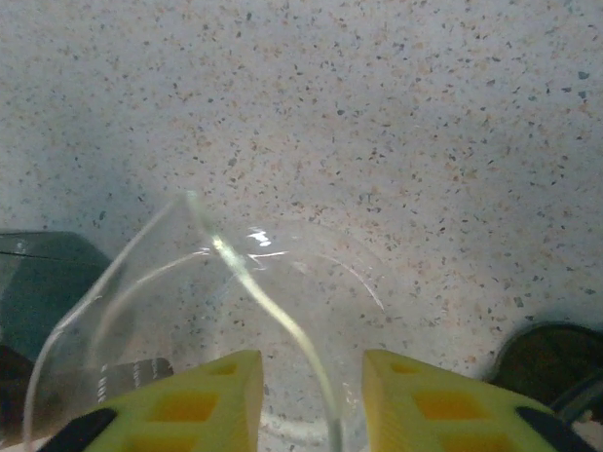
**Compute the depth of the surface at (81,194) in camera coordinates.
(A) 22.8 cm
(B) 217.2 cm
(C) 48.3 cm
(D) 102.5 cm**
A

**the depth at the surface at (92,34)?
(A) 12.7 cm
(B) 45.4 cm
(C) 24.0 cm
(D) 85.8 cm**
C

**What's the camera depth reading for the surface at (374,303)?
(A) 18.0 cm
(B) 38.6 cm**
A

**How much distance separates the camera from the surface at (380,353)?
(A) 8.6 cm
(B) 5.4 cm**
A

**What distance separates the surface at (81,194) from the surface at (374,303)?
(A) 18.2 cm
(B) 37.8 cm**
A

**Depth to the surface at (460,395), please.
(A) 3.6 cm
(B) 6.9 cm**
B

